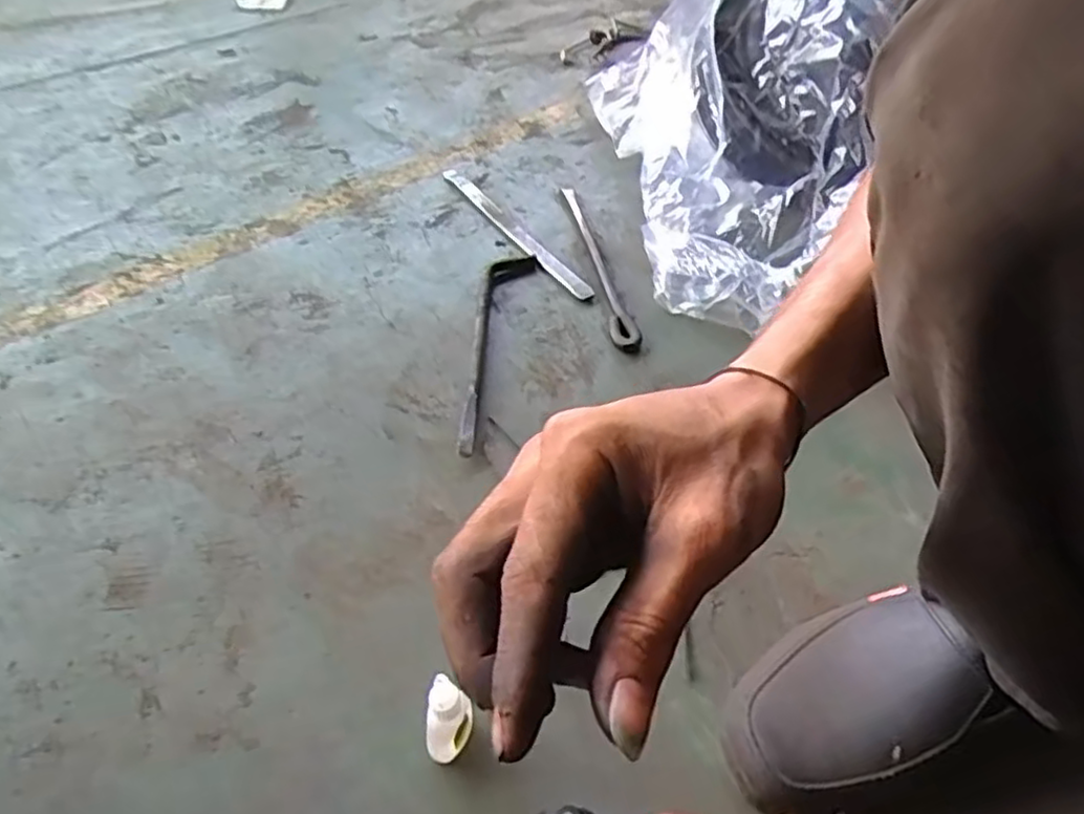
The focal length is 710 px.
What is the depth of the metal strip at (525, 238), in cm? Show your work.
Endpoints: (447, 170), (592, 298)
Actual size ~ 22.0 cm
Apparent size = sqrt((592 - 447)**2 + (298 - 170)**2) = 193 px
Distance from the camera = focal length * actual size / apparent size = 710 * 22.0 / 193 = 80.9 cm
